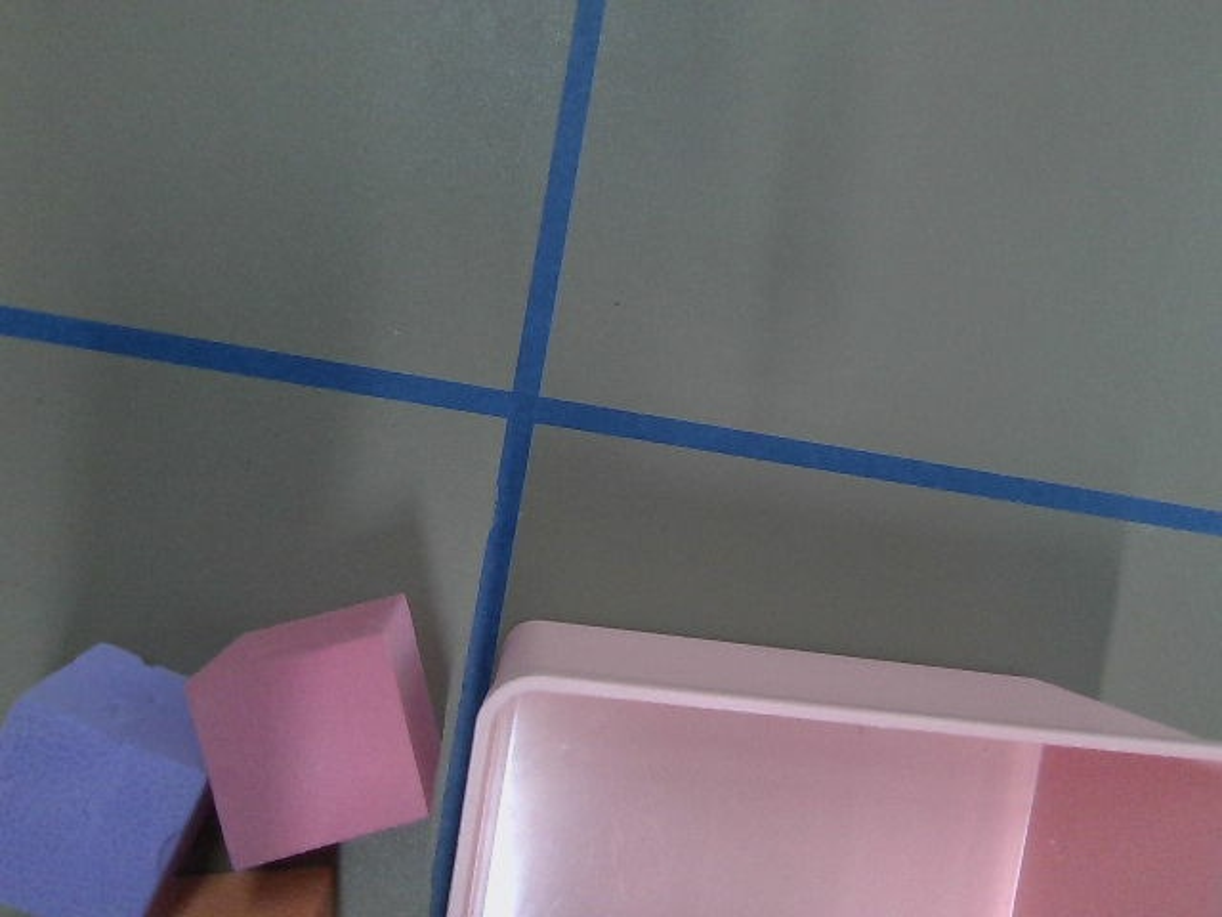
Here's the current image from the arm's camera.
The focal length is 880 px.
Any idea how wide the pink cube is? -> 7.3 centimeters
Depth reading at the pink cube? -> 26.4 centimeters
